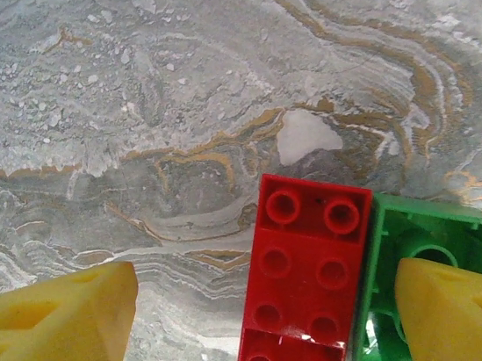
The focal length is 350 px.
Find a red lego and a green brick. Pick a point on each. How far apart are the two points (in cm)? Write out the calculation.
Red lego: pixel (312, 224), depth ≈ 10.1 cm
Green brick: pixel (462, 237), depth ≈ 10.1 cm
Gap across the image ≈ 4.5 cm
Depth gap = 10.1 - 10.1 = 0.0 cm
Distance = √(gap across the image² + depth gap²) = √(4.5² + 0.0²) = 4.5 cm
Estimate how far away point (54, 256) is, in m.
0.137
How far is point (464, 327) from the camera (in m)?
0.062
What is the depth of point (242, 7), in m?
0.118
